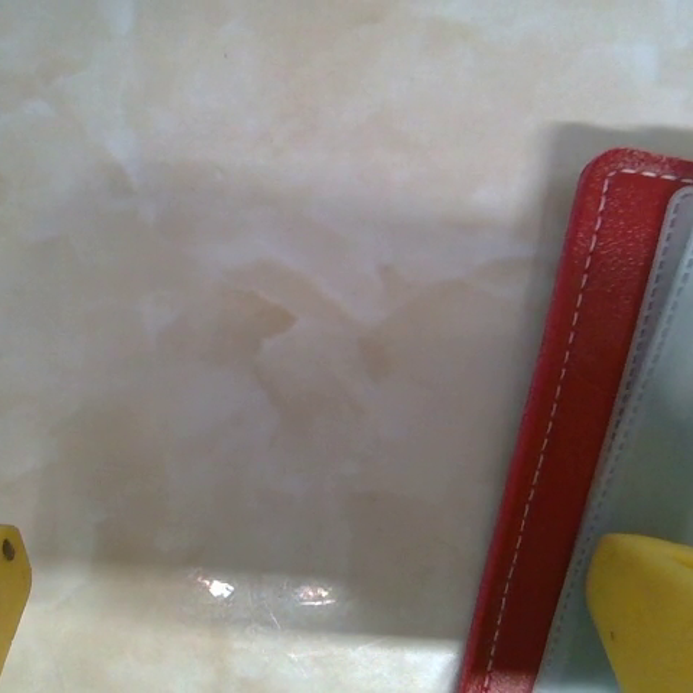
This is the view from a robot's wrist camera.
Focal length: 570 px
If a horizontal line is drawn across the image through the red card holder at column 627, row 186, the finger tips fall below it.
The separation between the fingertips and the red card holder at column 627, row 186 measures 76mm.
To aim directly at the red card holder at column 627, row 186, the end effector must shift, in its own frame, up.
